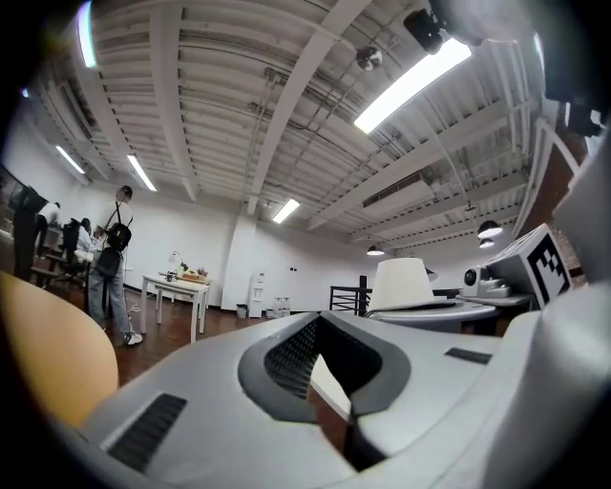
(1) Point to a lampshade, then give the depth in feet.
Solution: [401, 286], 1.1 ft
